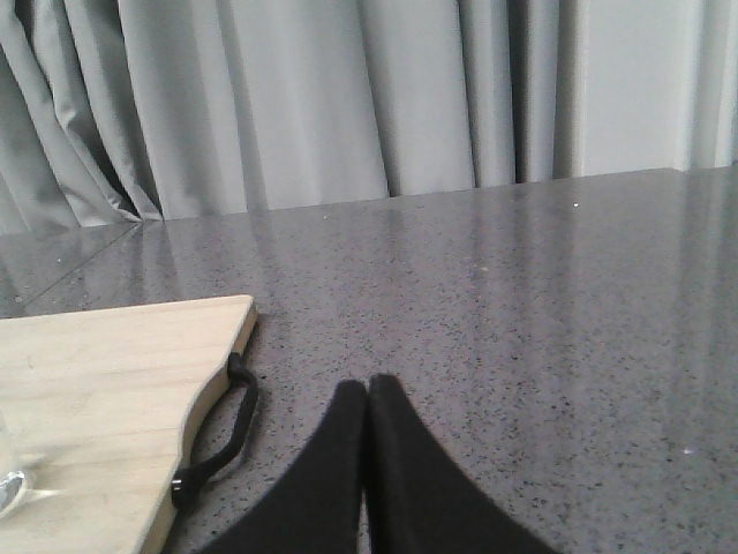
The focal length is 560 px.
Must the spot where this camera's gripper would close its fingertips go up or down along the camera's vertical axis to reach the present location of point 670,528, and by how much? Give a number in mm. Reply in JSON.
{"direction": "down", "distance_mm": 62}

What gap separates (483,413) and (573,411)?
42 mm

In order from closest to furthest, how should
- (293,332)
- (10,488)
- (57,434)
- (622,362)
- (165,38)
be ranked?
(10,488) → (57,434) → (622,362) → (293,332) → (165,38)

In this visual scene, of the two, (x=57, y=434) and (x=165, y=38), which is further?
(x=165, y=38)

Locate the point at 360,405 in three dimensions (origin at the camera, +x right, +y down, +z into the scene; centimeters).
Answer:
(-0.2, 2.5, 10.0)

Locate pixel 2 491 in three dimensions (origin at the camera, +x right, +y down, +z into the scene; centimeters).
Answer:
(-15.4, 9.4, 23.5)

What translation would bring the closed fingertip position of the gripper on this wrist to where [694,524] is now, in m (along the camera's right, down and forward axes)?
(0.114, 0.061, 0.086)

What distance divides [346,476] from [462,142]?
25.47 inches

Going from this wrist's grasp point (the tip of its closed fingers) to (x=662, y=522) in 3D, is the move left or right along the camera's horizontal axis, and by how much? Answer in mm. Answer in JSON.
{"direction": "right", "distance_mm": 104}

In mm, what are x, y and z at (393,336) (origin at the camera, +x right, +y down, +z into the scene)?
(13, 46, 363)

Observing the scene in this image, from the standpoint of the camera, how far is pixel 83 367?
0.332 metres

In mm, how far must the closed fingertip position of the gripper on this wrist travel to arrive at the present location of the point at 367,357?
226

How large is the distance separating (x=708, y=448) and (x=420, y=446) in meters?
0.208

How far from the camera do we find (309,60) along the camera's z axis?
659mm

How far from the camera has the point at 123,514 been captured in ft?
0.712

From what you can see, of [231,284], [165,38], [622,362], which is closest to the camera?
[622,362]

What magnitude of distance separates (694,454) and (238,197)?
61.1 centimetres

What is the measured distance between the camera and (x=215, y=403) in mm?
314

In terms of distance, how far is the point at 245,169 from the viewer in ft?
2.396

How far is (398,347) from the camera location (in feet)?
1.145

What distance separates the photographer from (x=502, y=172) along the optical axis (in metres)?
0.705

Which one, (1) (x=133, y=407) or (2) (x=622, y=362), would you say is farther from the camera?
(2) (x=622, y=362)

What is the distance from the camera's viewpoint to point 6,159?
2.264ft

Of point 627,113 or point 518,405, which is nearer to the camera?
point 518,405

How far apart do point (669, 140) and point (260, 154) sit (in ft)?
1.668

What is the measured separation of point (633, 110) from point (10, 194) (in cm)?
77.3

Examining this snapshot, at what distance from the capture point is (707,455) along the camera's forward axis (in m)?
0.236
